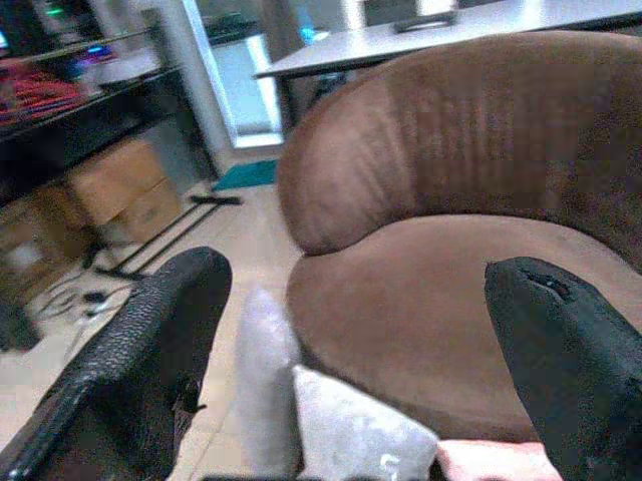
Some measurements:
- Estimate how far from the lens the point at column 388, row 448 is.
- around 55.1 cm
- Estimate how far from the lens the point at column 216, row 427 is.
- around 106.4 cm
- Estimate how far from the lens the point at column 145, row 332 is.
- around 6.5 cm
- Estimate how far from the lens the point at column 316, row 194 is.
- around 87.4 cm
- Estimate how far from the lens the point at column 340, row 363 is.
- around 69.9 cm
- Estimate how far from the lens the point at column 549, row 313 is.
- around 7.7 cm
